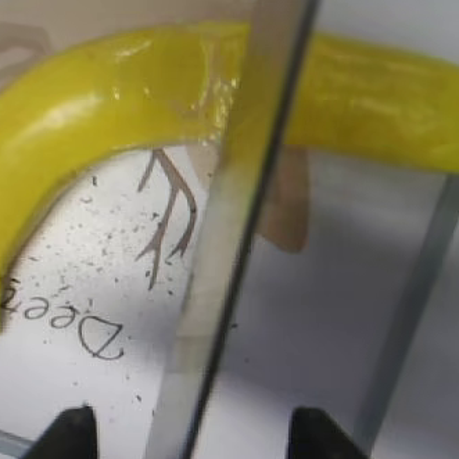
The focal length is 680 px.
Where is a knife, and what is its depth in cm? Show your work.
Pixel: (284, 9)
Endpoints: (186, 292), (234, 306)
Apparent size = √((234 - 186)² + (306 - 292)²) = 50 px
Actual size ≈ 1.7 cm
Distance from the camera = focal length × actual size / apparent size = 680 × 1.7 / 50 = 23.1 cm
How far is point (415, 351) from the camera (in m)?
0.234
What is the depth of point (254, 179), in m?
0.220
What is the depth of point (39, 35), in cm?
22.1
